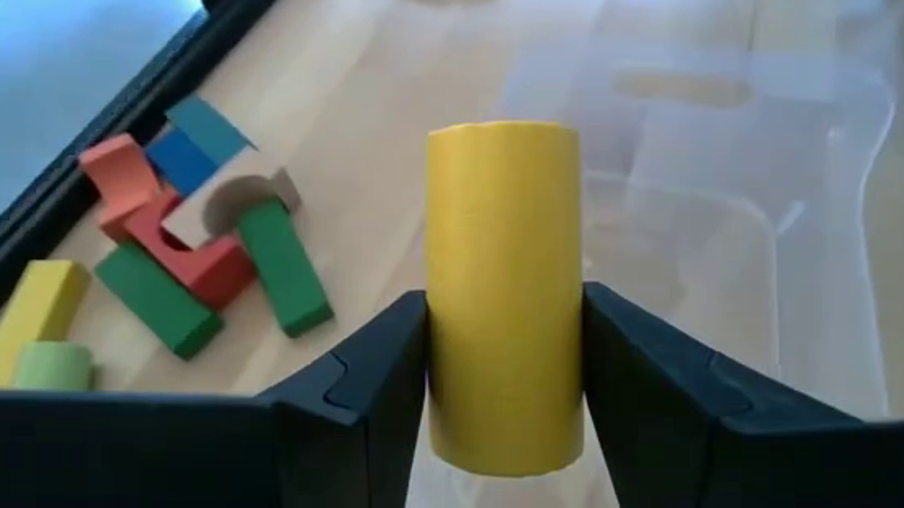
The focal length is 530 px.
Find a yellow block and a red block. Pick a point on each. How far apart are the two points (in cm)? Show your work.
Yellow block: at (502, 200), depth ~ 9.2 cm
Red block: at (211, 270), depth ~ 24.8 cm
Offset in the image plane ~ 11.9 cm
Depth offset = 24.8 - 9.2 = 15.6 cm
Distance = sqrt(offset in the image plane**2 + depth offset**2) = sqrt(11.9**2 + 15.6**2) = 19.6 cm
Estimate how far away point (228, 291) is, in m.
0.26
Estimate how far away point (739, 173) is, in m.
0.27
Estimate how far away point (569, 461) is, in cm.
9.5
